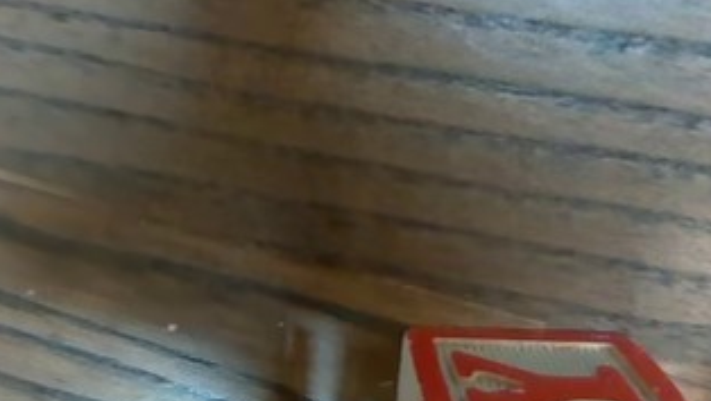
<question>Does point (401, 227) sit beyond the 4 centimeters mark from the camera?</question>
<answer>yep</answer>
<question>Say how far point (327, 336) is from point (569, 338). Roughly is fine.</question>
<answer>around 3 centimeters</answer>
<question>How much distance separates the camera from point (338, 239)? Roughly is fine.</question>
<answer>around 9 centimeters</answer>
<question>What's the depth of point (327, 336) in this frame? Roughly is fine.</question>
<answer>around 10 centimeters</answer>
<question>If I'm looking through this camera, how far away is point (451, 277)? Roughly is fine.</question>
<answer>around 9 centimeters</answer>
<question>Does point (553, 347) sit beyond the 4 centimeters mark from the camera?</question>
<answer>yep</answer>
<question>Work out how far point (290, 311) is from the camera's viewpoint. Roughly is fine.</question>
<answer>around 10 centimeters</answer>
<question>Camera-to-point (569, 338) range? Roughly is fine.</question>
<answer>around 9 centimeters</answer>
